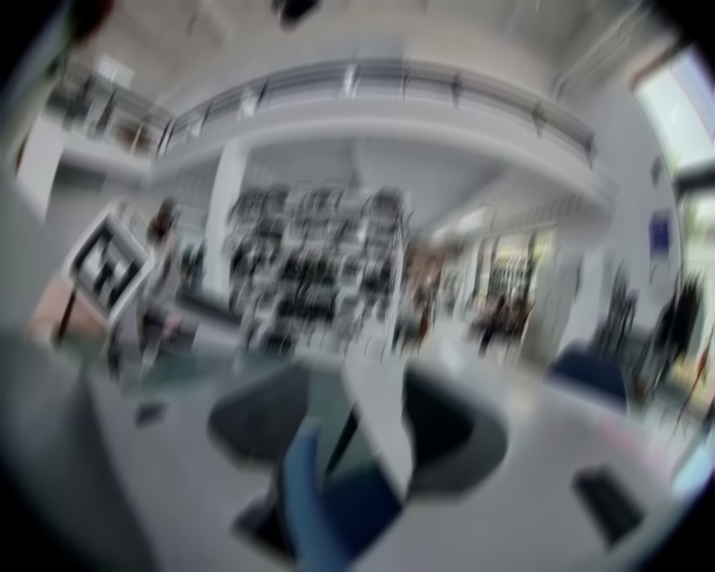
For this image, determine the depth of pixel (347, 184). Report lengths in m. 3.29 metres
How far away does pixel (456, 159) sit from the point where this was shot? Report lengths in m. 1.97 metres
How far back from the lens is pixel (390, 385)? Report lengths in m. 0.48 metres
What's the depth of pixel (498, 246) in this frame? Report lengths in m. 4.84 metres
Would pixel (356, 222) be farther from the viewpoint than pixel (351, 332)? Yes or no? Yes
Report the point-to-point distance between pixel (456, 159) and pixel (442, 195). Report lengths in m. 1.20 metres
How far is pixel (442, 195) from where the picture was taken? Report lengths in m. 3.13 metres
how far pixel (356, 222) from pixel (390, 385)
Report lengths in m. 2.02 metres
